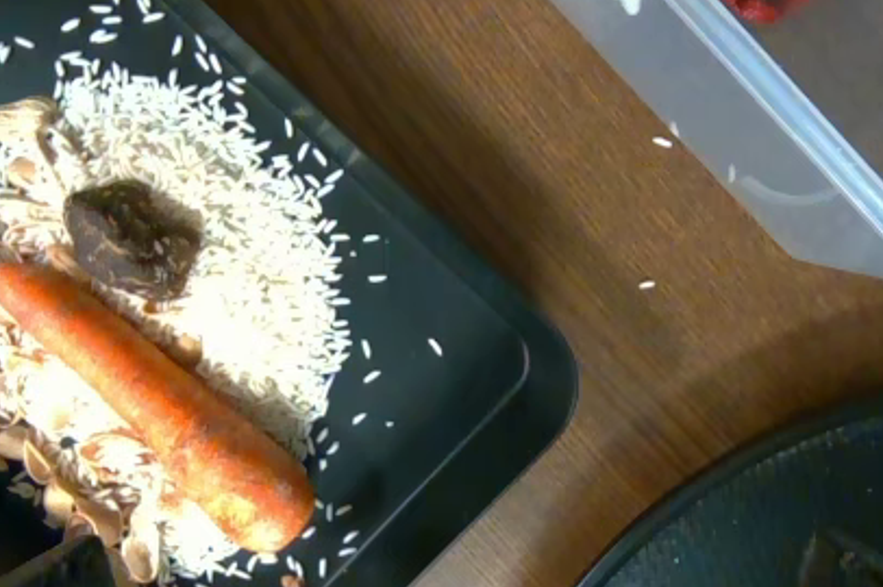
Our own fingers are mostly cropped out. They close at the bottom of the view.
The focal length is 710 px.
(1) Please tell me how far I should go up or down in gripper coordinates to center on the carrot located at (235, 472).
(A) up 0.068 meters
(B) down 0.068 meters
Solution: B
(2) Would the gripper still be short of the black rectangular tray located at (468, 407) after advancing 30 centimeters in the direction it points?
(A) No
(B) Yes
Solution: A
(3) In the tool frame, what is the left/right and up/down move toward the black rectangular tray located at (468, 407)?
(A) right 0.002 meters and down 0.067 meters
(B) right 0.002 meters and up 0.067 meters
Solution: A
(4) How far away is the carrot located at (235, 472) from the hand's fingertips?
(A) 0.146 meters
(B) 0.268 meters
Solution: A
